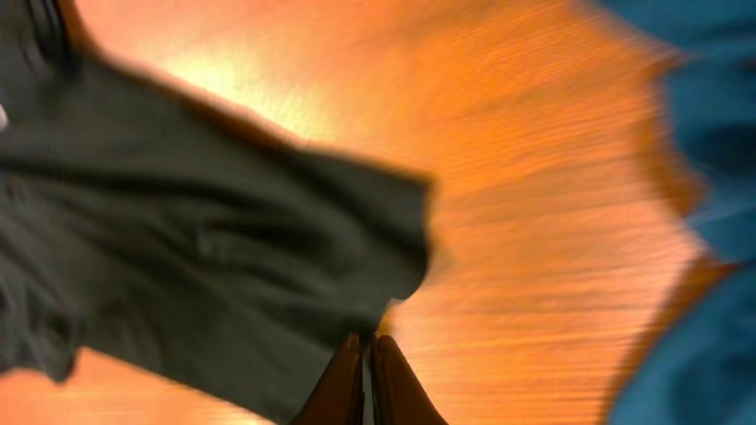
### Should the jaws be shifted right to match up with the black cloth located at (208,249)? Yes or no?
No.

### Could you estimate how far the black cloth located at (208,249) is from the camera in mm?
~336mm.

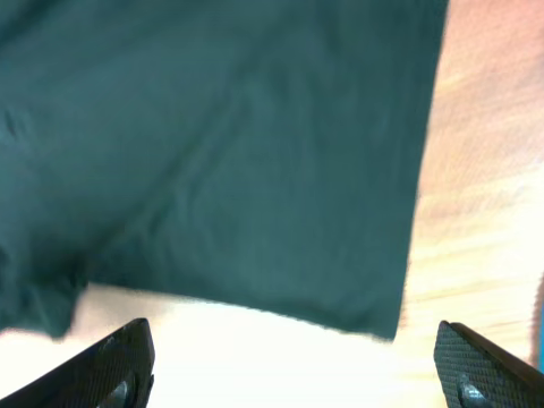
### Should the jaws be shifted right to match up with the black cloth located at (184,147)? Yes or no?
No.

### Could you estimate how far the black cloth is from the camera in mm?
~327mm.

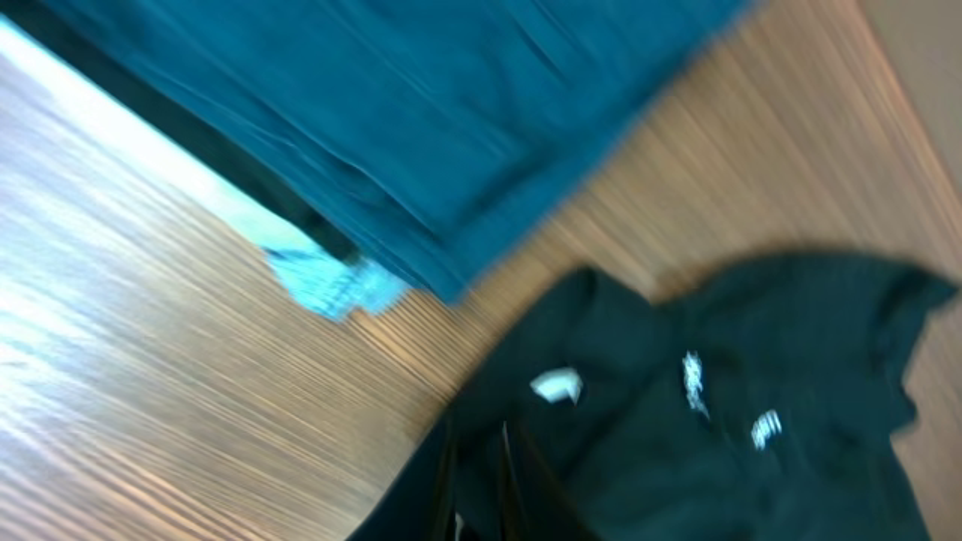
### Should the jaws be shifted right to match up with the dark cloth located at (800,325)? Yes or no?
Yes.

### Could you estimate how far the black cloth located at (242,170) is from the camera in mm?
~205mm.

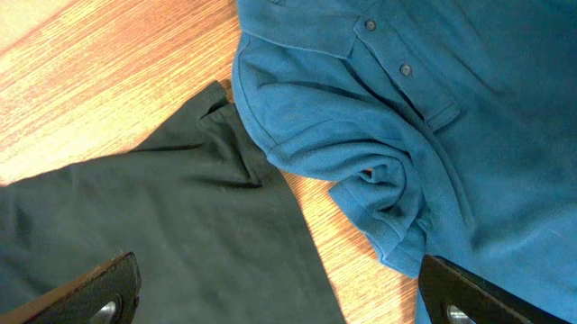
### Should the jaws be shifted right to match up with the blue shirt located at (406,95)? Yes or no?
Yes.

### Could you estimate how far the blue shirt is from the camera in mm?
~299mm.

